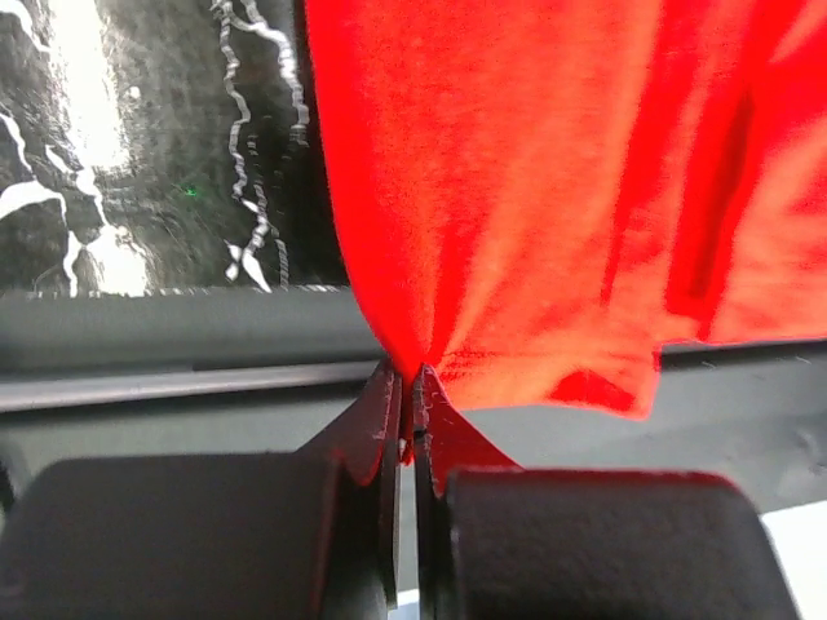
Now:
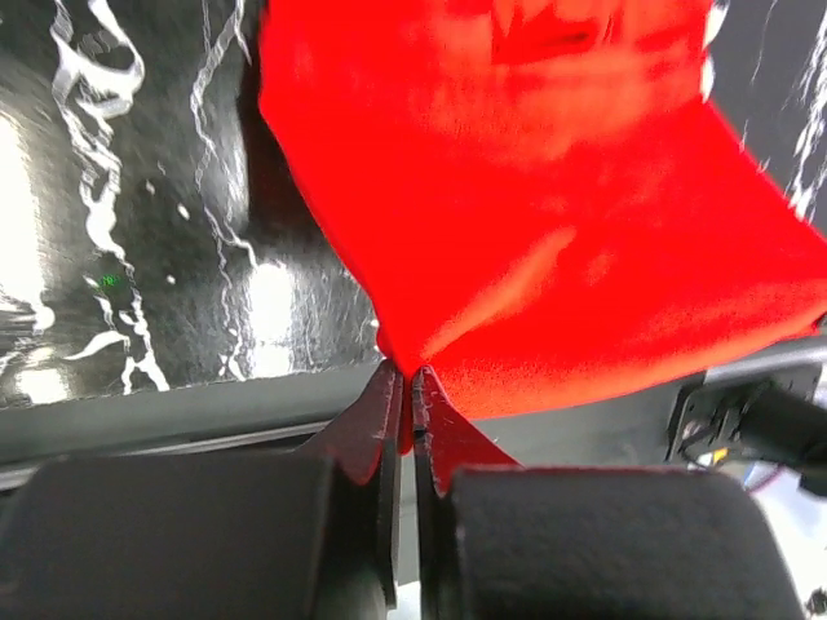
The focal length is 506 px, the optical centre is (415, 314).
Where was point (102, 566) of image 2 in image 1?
on the gripper
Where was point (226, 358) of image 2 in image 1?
[239, 250]
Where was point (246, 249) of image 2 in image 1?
[275, 46]
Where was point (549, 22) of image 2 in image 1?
out of view
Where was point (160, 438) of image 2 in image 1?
[136, 368]
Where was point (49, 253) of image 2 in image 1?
out of view
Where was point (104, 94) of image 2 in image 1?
out of view
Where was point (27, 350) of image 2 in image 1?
out of view
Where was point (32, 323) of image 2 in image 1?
out of view
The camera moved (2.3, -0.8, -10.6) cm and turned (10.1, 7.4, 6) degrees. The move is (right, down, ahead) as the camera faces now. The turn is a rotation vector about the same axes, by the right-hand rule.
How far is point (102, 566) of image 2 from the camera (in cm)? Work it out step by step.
Match in image 1: it moves with the camera, so can't triangulate
Depth ≈ 3.0 cm
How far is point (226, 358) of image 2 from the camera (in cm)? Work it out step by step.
Match in image 1: (239, 250)
Lens distortion: small
Without the rotation = (239, 250) rotated by (-10.1, -7.4, -6) degrees = (161, 362)
Shift in x = 161 - 226 = -65 px
Pixels from centre = 161 - 415 = -254 px
Depth = (focal length · move right - pixels from centre · move ahead) / shift = (506 · 2.3 - (-254) · (-10.6)) / (-65) = (1163.8 - 2692.4) / (-65) = -1528.6 / (-65) = 23.5 cm
